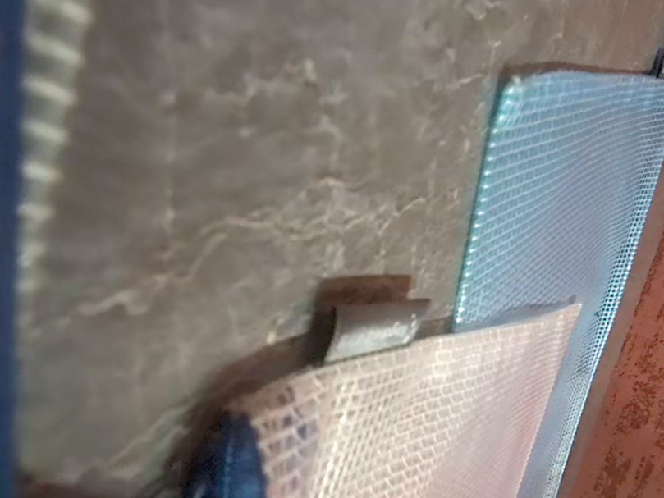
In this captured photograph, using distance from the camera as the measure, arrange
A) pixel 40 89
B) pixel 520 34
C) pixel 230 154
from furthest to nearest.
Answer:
pixel 520 34 > pixel 230 154 > pixel 40 89

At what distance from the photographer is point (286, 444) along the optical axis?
8.1 centimetres

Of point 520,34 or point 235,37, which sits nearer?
point 235,37

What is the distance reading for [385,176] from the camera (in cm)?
9.5

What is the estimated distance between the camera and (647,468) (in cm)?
61.0

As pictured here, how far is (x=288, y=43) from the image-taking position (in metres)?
0.068

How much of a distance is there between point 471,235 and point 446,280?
1.2cm

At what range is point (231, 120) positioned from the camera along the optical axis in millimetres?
62

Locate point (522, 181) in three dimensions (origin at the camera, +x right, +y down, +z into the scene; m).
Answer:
(0.047, -0.015, 0.149)

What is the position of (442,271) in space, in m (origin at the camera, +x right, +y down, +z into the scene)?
(0.024, 0.005, 0.127)

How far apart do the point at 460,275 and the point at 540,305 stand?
0.092m

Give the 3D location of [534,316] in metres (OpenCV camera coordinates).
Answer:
(0.071, 0.024, 0.206)

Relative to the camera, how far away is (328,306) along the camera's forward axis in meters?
0.090

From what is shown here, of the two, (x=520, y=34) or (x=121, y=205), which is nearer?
(x=121, y=205)

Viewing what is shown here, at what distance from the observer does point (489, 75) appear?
12.1cm

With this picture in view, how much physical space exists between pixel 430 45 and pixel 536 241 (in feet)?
0.330

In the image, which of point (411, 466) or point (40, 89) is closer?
point (40, 89)

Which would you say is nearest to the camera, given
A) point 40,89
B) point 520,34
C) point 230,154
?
point 40,89

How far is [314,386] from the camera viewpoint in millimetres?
88

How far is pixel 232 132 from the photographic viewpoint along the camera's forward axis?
6.3 cm

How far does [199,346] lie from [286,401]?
2.0 centimetres

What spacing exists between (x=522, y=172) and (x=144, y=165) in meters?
0.115

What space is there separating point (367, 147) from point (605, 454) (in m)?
0.656
